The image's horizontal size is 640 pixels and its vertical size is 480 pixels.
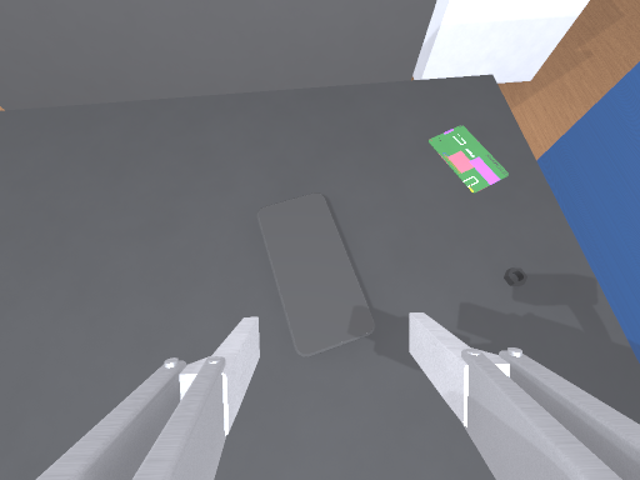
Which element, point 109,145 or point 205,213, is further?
point 109,145

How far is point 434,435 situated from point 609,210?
516mm

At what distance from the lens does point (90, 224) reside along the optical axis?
0.314 meters

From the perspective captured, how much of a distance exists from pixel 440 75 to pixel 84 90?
1.430 metres

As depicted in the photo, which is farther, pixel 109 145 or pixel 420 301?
pixel 109 145

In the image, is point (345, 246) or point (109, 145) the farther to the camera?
point (109, 145)

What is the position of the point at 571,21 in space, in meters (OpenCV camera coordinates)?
(1.073, -0.929, 1.280)

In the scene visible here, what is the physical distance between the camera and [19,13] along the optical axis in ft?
1.649

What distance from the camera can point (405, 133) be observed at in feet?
1.214

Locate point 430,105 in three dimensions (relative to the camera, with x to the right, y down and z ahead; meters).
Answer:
(0.143, -0.174, 0.389)

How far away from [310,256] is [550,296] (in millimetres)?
234

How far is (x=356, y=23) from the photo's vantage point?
1.909ft

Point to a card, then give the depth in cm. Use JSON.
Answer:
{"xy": [468, 159], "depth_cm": 35.4}

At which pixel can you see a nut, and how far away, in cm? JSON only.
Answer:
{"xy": [518, 274], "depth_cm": 29.5}

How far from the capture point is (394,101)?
0.391 metres

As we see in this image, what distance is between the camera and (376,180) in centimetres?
34.1

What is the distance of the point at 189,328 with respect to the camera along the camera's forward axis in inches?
10.77

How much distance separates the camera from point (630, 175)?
1.531 feet

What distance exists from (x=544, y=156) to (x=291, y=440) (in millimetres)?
704
